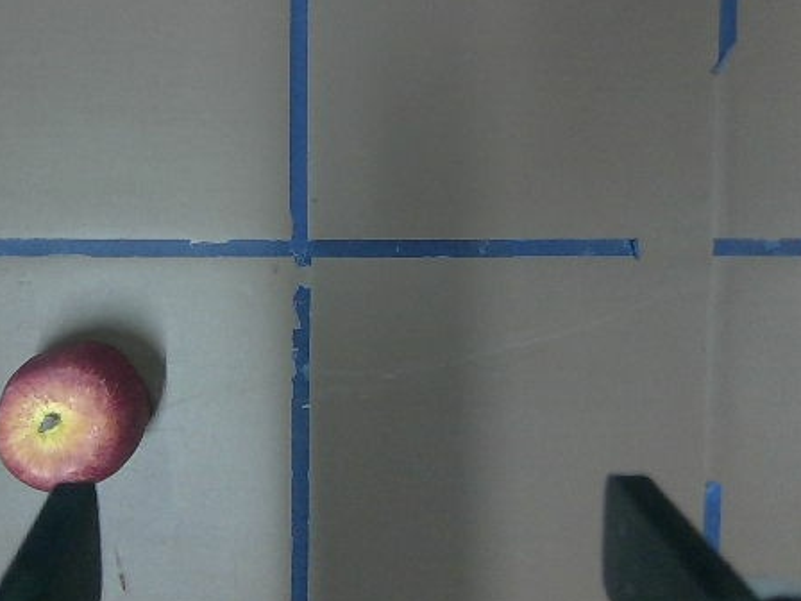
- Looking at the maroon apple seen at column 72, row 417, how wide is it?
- 80 mm
